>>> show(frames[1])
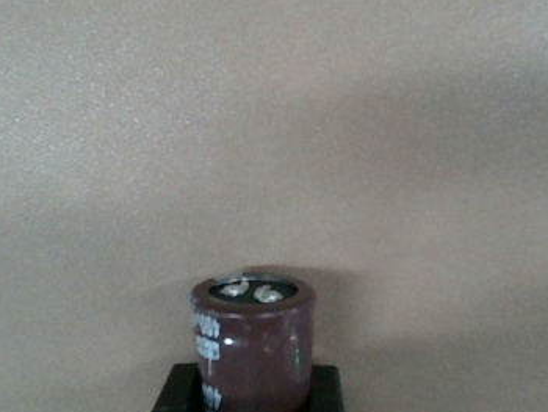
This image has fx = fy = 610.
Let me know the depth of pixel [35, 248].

Approximately 174 millimeters.

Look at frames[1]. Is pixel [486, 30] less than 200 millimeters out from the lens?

Yes.

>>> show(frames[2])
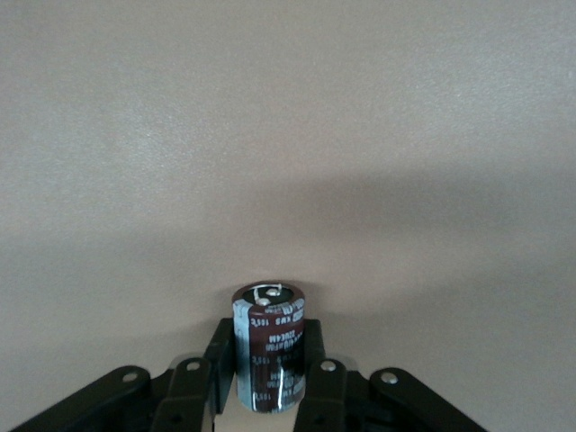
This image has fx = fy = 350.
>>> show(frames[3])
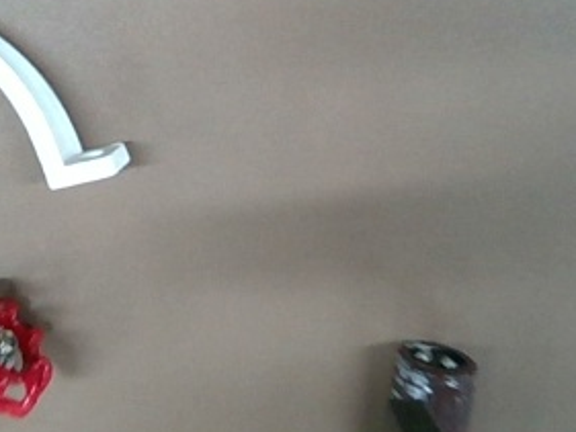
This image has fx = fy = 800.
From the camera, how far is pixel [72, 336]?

Approximately 325 millimeters.

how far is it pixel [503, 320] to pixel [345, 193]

Approximately 83 millimeters.

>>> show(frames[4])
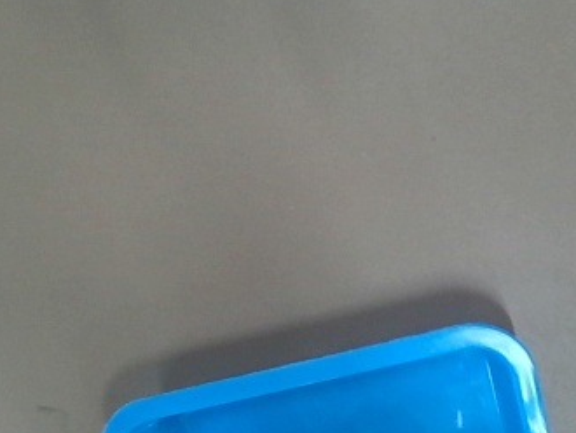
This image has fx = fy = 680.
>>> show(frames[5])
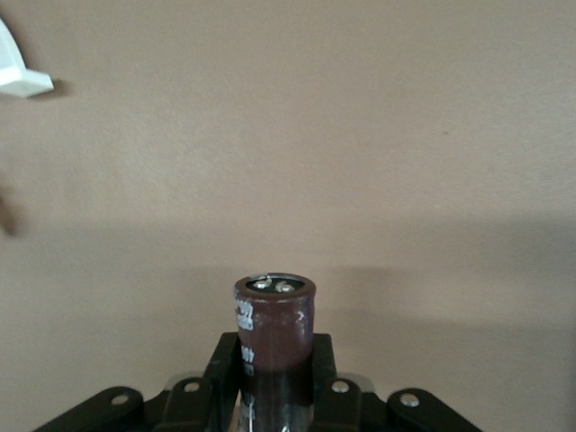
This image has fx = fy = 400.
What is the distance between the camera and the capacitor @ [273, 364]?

Approximately 135 millimeters.

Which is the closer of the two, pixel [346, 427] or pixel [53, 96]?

Pixel [346, 427].

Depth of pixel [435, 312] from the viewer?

Approximately 217 millimeters.

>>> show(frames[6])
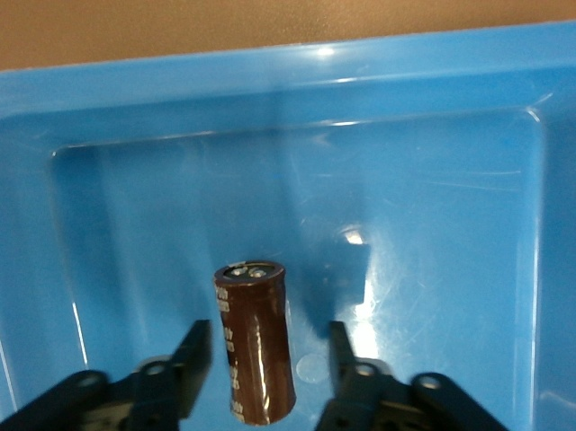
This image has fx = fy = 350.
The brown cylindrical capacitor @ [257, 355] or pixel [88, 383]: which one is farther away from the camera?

The brown cylindrical capacitor @ [257, 355].

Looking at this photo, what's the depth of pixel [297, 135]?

Approximately 149 millimeters.

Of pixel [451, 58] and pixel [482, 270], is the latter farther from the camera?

Yes.

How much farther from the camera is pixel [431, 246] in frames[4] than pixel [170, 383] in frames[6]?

282 millimeters.

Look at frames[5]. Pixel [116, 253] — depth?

Approximately 242 millimeters.

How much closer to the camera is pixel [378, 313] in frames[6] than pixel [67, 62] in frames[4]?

237 millimeters.

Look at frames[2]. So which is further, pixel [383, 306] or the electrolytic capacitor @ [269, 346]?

Pixel [383, 306].

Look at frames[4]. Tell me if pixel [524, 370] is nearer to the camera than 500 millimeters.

Yes.

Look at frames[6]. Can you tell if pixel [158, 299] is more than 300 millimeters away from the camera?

No.

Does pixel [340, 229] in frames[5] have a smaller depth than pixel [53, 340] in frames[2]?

No.

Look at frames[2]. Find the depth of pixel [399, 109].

Approximately 155 millimeters.

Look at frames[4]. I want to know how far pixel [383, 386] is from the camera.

Approximately 409 millimeters.

